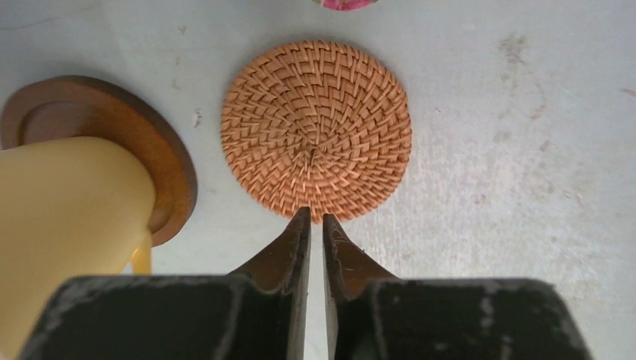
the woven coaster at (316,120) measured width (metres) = 0.097
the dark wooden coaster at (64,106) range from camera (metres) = 0.165
